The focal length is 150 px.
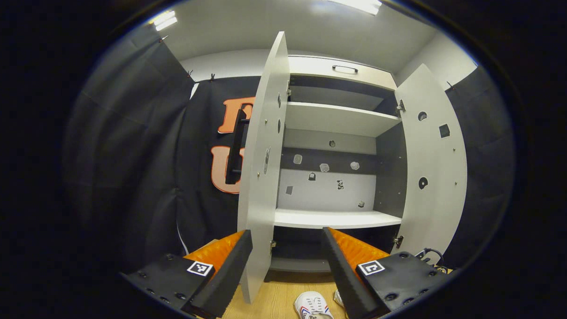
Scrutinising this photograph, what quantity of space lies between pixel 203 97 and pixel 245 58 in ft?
2.348

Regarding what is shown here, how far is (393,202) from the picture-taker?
1.524 ft

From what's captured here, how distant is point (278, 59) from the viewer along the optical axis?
0.284m

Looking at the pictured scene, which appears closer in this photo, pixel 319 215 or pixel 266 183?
pixel 266 183

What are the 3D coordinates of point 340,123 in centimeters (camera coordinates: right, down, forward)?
(24.7, -17.8, 59.8)

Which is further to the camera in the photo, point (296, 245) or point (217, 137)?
point (217, 137)

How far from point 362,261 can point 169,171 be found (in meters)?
1.010

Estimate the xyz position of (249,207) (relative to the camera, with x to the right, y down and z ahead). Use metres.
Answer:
(-0.046, 0.074, 0.190)

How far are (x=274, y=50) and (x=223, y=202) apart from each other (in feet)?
2.956

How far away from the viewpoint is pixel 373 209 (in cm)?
61.6

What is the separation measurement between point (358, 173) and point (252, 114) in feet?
2.061

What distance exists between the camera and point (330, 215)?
0.539 m

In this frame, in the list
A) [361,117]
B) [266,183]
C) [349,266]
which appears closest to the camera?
[349,266]

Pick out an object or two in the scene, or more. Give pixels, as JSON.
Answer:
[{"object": "shoe", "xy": [313, 310]}]

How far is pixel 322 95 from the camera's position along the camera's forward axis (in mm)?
655

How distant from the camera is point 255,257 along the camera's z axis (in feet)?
0.726

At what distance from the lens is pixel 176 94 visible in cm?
77.8

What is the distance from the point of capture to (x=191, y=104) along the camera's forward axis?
0.929m
